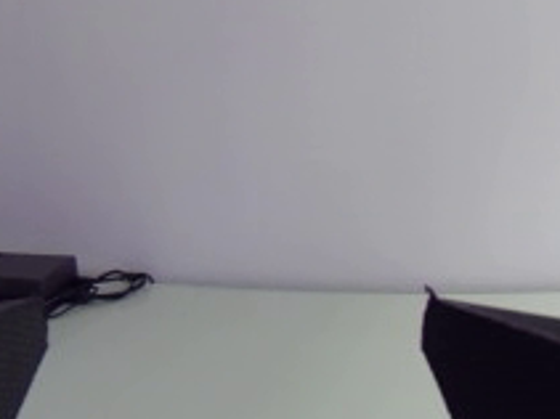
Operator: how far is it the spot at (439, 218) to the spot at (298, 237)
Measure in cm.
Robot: Roughly 20 centimetres.
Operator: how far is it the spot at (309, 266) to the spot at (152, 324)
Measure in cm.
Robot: Roughly 24 centimetres.
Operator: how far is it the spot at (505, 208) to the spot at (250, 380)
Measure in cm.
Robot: Roughly 41 centimetres.
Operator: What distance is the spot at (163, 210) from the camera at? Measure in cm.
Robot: Close to 88 centimetres.
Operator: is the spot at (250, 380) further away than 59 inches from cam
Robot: No
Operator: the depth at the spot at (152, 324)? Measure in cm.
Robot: 76 centimetres, roughly.
